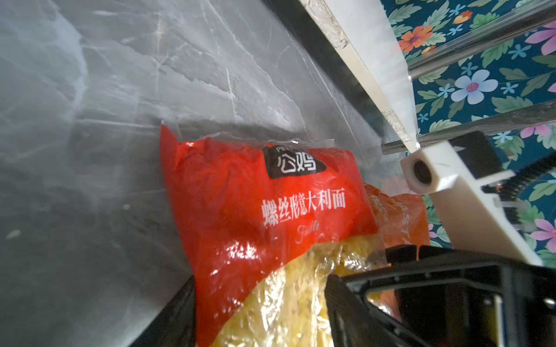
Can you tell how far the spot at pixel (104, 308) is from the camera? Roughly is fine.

Somewhere near 0.10 meters.

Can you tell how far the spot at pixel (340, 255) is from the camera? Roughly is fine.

Somewhere near 0.13 meters.

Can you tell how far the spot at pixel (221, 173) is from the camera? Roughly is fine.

Somewhere near 0.11 meters.

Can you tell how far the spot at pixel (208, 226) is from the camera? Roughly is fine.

Somewhere near 0.10 meters.

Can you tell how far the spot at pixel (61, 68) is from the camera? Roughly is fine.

Somewhere near 0.10 meters.

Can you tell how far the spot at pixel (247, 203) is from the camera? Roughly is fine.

Somewhere near 0.11 meters.

